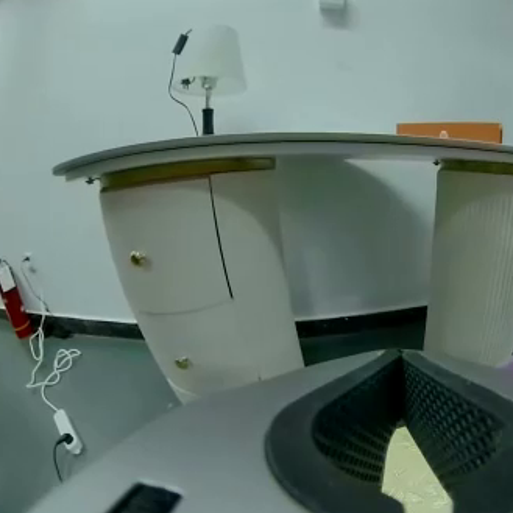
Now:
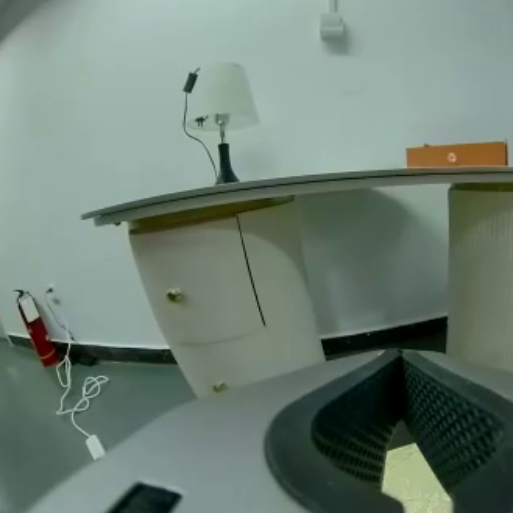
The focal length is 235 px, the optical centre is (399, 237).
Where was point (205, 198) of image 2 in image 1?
[176, 152]
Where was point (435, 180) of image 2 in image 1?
[426, 153]
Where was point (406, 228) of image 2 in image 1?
[391, 211]
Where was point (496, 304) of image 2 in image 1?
[479, 293]
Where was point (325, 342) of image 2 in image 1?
[299, 324]
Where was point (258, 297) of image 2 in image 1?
[226, 266]
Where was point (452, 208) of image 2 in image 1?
[440, 189]
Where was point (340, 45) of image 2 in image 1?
[339, 19]
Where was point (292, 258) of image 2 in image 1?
[267, 228]
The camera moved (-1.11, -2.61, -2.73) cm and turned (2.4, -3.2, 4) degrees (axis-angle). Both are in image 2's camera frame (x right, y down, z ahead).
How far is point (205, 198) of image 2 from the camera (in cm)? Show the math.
Match in image 1: (176, 152)
Lens distortion: too large to triangulate
Depth by eye ~ 26.9 cm
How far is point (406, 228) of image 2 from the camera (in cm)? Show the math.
Match in image 1: (391, 211)
Lens distortion: small
Without the rotation = (391, 211) rotated by (-2.4, 3.2, -4) degrees = (403, 221)
Shift in y = 221 - 228 = -7 px, too small to triangulate
Depth by eye ~ 93.5 cm
